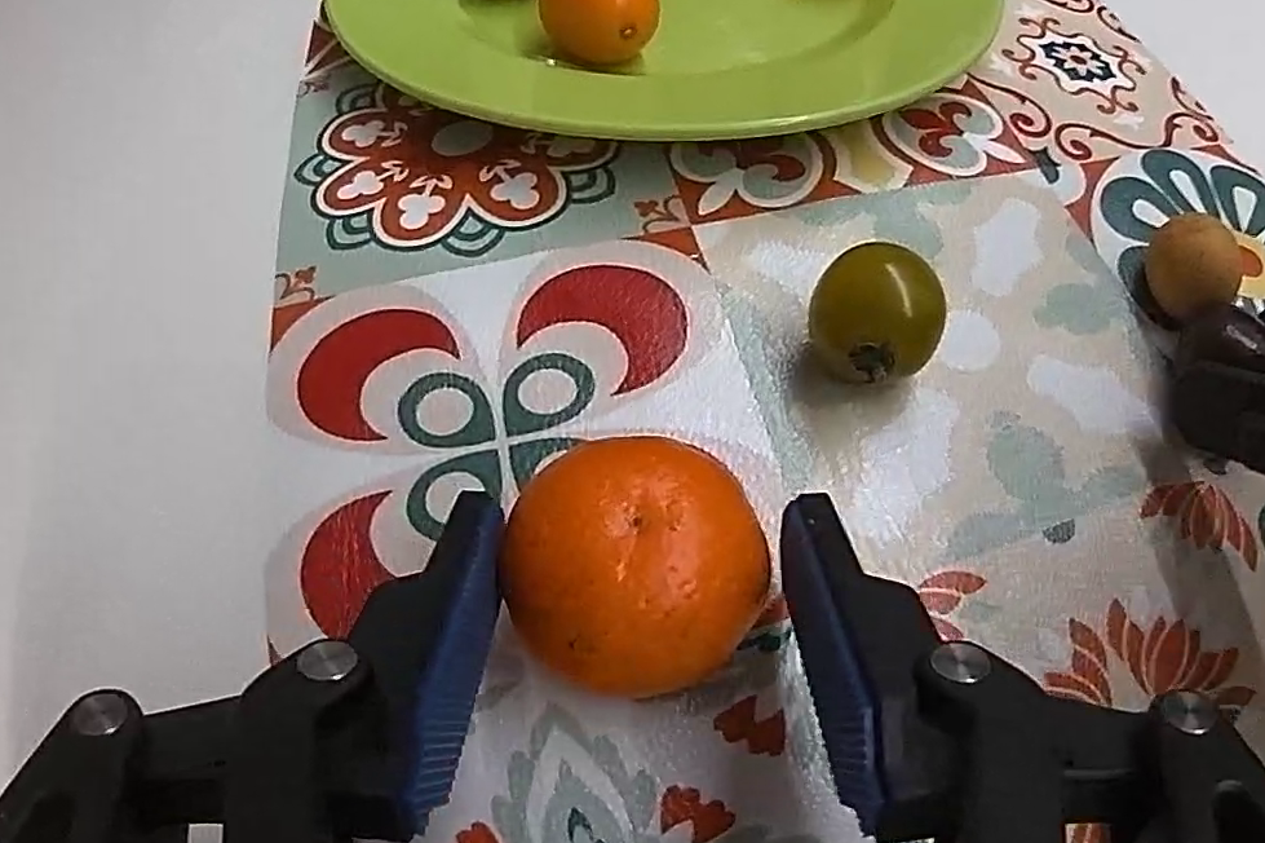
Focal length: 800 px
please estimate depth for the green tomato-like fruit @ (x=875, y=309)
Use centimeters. Approximately 13.9 cm
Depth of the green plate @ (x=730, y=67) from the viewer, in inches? Approximately 8.3 in
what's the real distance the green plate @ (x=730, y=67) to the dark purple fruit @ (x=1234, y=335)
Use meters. Approximately 0.145 m
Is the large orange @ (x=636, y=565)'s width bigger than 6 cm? No
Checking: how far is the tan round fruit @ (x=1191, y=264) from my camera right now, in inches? Approximately 5.9 in
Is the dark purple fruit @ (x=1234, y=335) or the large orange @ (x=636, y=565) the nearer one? The large orange
